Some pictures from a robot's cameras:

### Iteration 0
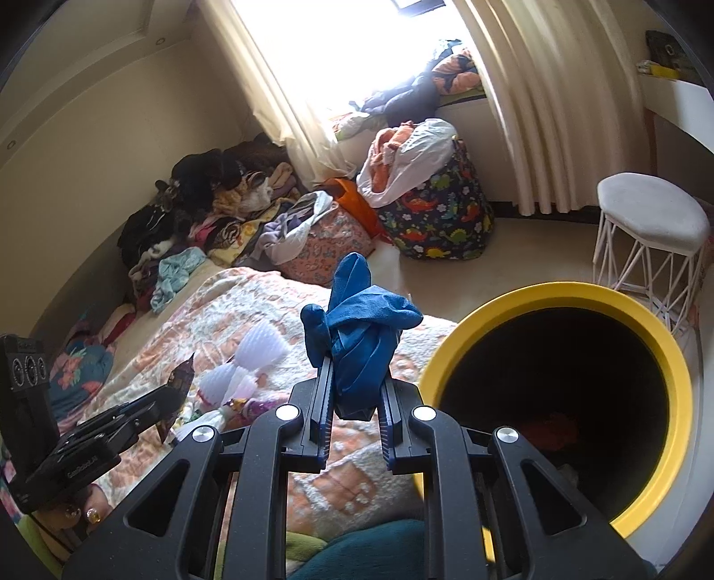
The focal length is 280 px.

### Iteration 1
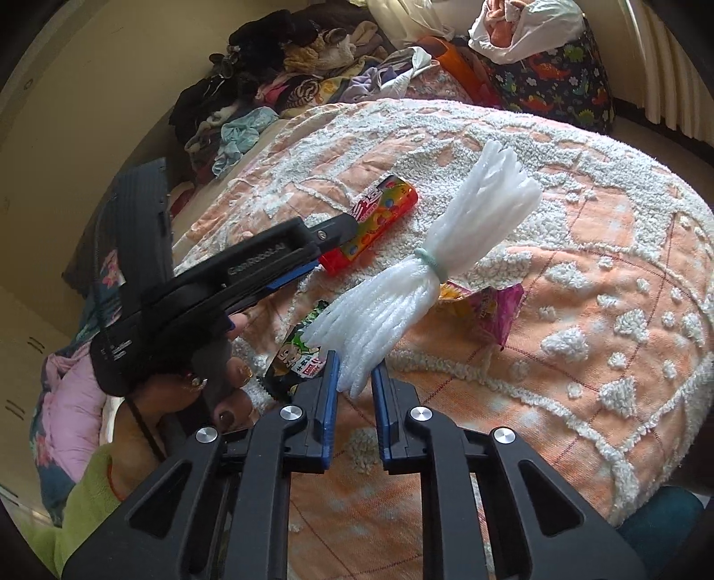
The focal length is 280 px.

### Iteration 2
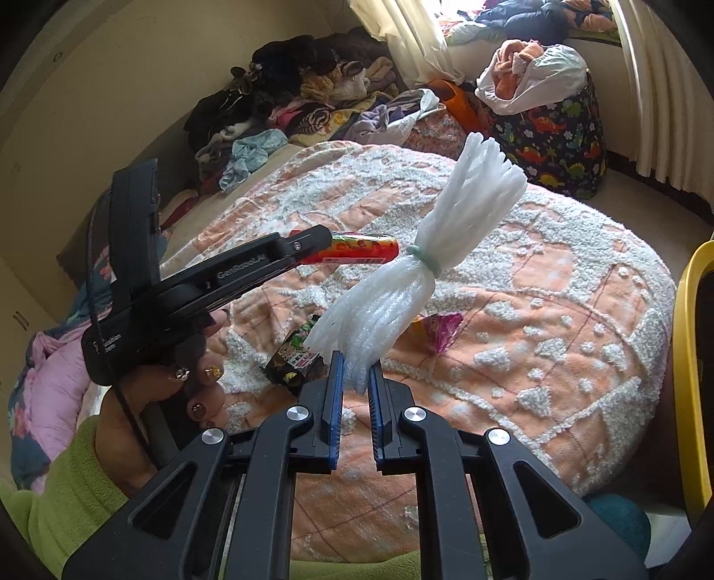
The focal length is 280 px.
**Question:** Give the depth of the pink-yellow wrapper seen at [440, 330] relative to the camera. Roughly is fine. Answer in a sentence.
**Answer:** That's 169mm.

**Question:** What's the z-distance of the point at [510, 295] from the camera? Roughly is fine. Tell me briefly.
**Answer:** 189mm, roughly.

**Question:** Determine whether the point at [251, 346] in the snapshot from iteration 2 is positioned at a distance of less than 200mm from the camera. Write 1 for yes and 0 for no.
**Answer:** 0

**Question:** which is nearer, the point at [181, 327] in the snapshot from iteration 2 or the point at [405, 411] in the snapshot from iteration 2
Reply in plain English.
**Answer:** Going with the point at [405, 411] in the snapshot from iteration 2.

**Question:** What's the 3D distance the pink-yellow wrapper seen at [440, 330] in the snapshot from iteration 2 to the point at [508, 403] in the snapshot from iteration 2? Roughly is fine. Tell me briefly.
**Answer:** 67mm

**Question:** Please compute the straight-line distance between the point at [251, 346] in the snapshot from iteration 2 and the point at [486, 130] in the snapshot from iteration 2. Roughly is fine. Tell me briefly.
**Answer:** Roughly 1585mm.

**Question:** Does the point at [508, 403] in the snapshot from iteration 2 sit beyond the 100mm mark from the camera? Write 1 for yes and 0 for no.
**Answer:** 1

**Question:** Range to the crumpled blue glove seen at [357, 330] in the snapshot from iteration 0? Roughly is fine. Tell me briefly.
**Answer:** Approximately 107mm.

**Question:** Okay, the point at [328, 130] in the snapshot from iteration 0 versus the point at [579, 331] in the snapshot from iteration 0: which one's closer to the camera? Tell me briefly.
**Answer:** The point at [579, 331] in the snapshot from iteration 0.

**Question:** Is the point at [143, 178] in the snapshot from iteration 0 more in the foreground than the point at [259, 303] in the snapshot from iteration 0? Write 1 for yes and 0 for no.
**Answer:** 0

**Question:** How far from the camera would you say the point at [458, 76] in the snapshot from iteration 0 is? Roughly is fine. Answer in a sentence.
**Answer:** The point at [458, 76] in the snapshot from iteration 0 sits about 884mm away.

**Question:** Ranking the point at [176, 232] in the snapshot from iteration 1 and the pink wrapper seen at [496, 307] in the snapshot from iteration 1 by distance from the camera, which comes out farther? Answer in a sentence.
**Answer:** The point at [176, 232] in the snapshot from iteration 1, it's more distant.

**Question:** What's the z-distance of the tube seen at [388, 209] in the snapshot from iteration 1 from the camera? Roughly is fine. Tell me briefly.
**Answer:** Maybe 195mm.

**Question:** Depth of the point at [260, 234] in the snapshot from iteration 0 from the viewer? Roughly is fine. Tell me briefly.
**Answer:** About 1692mm.

